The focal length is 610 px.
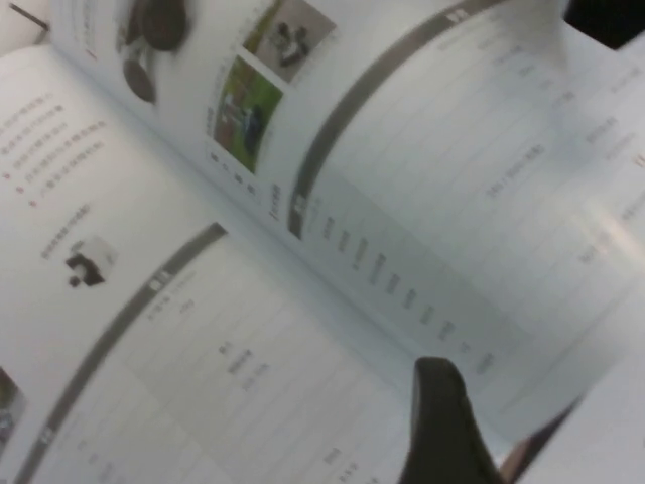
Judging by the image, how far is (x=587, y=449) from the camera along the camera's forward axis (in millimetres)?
226

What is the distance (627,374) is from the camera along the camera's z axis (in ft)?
0.747

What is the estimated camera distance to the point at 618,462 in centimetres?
22.3
